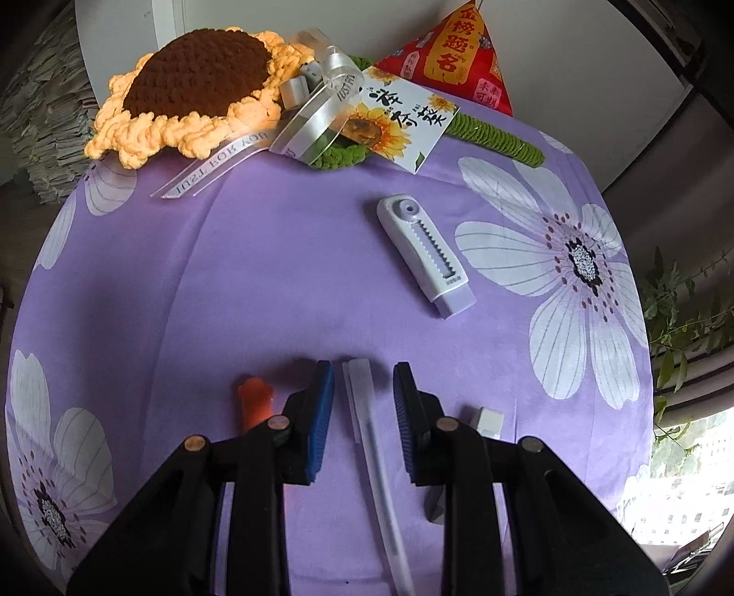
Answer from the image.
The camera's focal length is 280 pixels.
Q: From where the camera stands, is the spot at pixel (472, 339) or the spot at pixel (360, 487) closer?
A: the spot at pixel (360, 487)
Q: The spot at pixel (522, 162) vs the spot at pixel (261, 365), which is nearer the lens?
A: the spot at pixel (261, 365)
Q: Determine whether the spot at pixel (497, 455) or the spot at pixel (301, 237) is closer to the camera.
A: the spot at pixel (497, 455)
Q: What's the length of the vector from the spot at pixel (301, 237) to the spot at pixel (497, 455), in centimetres?
A: 13.7 centimetres
Q: Measure how far the spot at pixel (472, 339) and the spot at pixel (360, 487) are from each other. Give it in centimetres.
A: 9.5 centimetres
